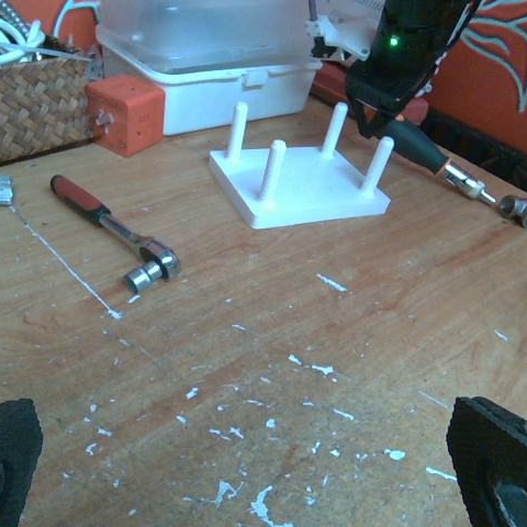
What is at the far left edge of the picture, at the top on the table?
It is a woven basket with white cables in it.
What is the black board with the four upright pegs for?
The pegboard is white, not black.
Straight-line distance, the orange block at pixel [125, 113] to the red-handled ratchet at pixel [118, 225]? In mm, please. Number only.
139
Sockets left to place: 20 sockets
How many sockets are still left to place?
20 sockets
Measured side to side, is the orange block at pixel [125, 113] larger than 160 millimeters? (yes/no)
no
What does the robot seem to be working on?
Handling sockets and hand tools
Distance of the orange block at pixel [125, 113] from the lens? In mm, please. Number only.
412
